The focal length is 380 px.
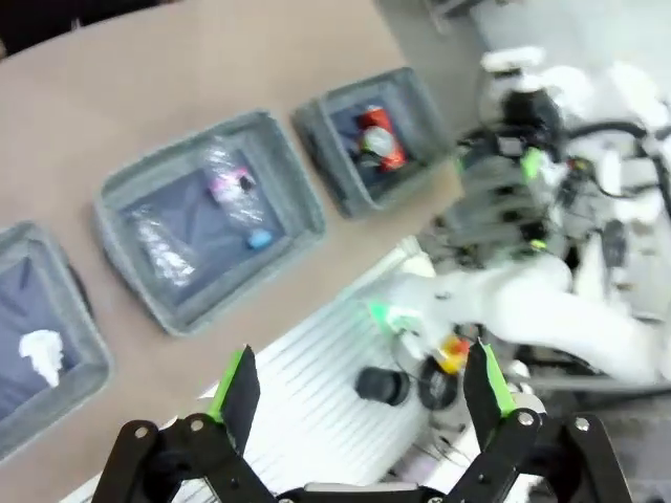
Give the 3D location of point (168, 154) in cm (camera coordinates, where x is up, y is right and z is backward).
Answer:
(13.6, -22.6, -45.2)

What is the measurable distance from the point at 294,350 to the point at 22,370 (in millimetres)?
518

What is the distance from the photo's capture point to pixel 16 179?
1.207 ft

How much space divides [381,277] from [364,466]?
47.1 centimetres

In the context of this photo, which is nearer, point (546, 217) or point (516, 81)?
point (516, 81)

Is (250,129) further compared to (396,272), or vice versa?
(396,272)

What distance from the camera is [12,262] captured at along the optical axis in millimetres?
354

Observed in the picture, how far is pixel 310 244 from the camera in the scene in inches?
21.68

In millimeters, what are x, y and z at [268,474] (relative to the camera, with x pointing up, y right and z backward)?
(-443, -146, -685)

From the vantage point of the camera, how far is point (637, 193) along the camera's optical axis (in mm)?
1244

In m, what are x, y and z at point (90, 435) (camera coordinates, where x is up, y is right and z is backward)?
(-0.238, -0.335, -0.393)

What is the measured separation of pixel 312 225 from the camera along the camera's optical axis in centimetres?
58.6

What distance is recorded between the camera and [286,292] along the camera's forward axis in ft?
1.964

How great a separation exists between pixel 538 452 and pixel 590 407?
3365 mm

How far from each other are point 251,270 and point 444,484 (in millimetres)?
748

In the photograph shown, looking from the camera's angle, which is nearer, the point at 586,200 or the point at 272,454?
the point at 272,454

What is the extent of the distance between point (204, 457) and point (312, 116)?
57.9cm

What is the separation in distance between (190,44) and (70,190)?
30.9cm

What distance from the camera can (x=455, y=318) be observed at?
2.561 feet

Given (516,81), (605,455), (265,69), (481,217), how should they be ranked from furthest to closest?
(481,217) > (265,69) > (516,81) > (605,455)

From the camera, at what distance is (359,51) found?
2.447 ft

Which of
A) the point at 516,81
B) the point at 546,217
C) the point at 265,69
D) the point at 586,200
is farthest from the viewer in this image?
the point at 586,200

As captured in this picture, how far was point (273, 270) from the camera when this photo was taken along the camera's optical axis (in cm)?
51.2
